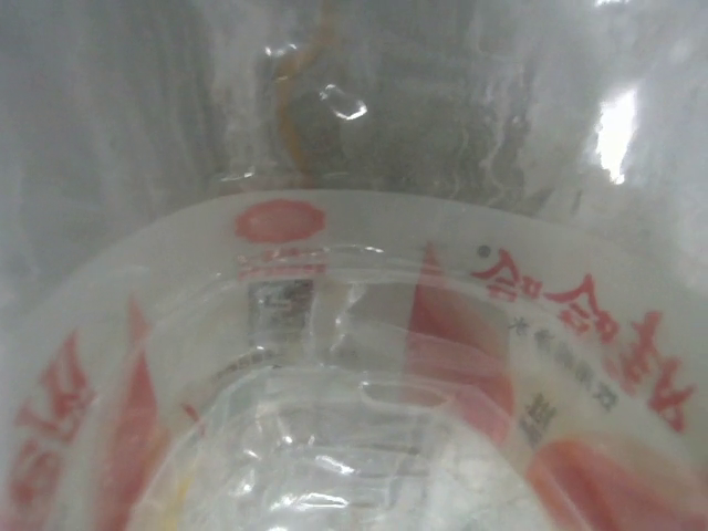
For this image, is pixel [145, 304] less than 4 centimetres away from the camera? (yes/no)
no

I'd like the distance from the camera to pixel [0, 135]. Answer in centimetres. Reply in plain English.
It's roughly 6.5 centimetres from the lens.

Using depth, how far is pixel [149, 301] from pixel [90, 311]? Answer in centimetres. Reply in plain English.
It's about 1.1 centimetres.

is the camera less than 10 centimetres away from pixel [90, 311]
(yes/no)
yes

